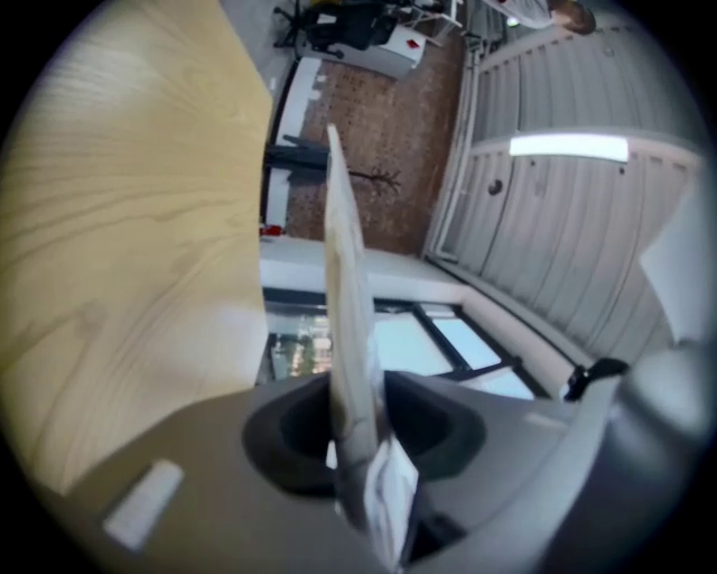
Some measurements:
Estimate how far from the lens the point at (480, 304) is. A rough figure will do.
In camera coordinates, the point at (480, 304) has a depth of 1.69 meters.
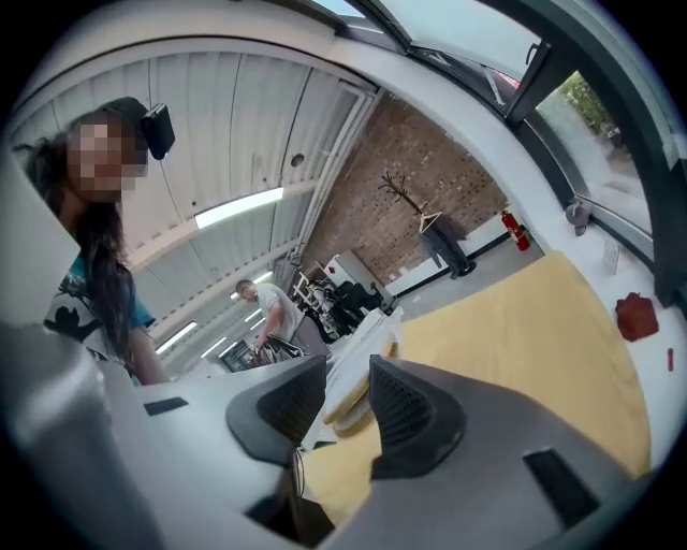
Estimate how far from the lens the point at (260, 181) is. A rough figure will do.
In camera coordinates, the point at (260, 181) has a depth of 2.01 meters.
